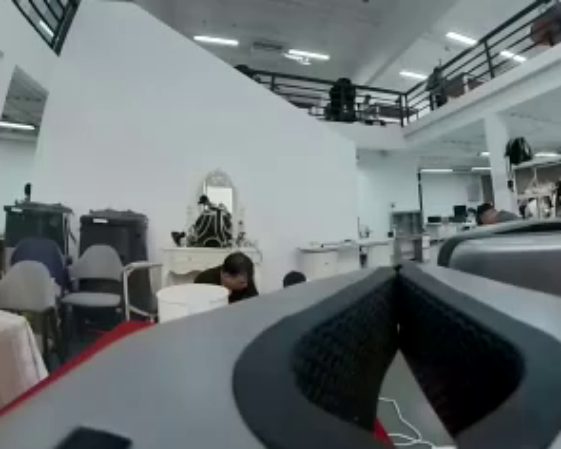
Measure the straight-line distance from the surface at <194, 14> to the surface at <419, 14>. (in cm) My estimate is 422.9 centimetres.
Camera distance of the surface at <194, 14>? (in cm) It's 479.3 centimetres away.
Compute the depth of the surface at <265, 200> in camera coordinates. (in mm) 3373 millimetres.
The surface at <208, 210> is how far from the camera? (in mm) 3062 millimetres, roughly.
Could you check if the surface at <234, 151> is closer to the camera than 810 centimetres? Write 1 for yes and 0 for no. 1
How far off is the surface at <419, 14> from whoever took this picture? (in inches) About 133.7 inches from the camera.
